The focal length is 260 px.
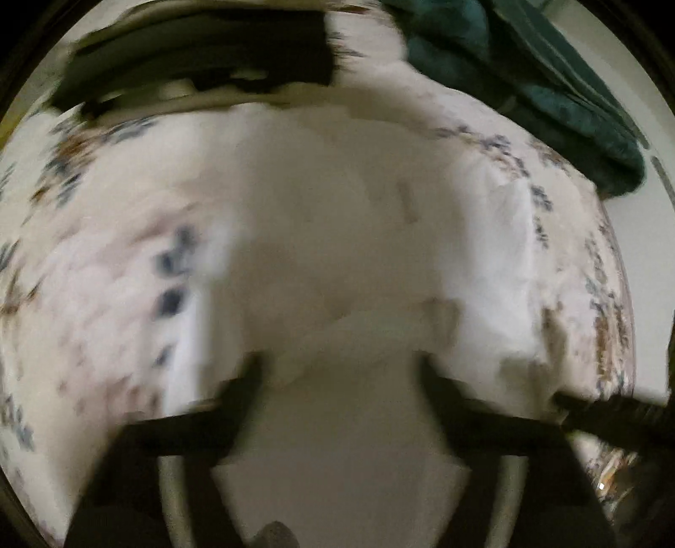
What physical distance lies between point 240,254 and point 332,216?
0.237ft

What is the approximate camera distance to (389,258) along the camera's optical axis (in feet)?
0.634

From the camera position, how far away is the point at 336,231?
0.187 m

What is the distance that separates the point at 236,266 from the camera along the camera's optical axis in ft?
0.545

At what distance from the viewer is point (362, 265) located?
0.613 ft

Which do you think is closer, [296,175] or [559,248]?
[296,175]

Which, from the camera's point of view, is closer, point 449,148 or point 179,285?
point 179,285

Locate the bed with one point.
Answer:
(97, 270)

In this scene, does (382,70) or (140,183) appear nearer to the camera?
(140,183)

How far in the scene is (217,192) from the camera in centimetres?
17.0

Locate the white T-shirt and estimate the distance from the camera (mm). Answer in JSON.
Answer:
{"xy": [359, 236], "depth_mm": 191}

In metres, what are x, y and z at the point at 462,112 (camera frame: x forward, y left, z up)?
(0.294, -0.186, 0.257)

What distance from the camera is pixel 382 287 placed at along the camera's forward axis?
0.188 meters

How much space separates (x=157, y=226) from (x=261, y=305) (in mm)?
99

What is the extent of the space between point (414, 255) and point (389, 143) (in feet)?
0.399

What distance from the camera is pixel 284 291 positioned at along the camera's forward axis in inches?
6.84

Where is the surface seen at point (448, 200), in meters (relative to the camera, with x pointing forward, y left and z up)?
(0.225, -0.105, 0.079)

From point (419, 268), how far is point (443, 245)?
0.035 metres

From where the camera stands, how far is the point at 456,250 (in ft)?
0.695
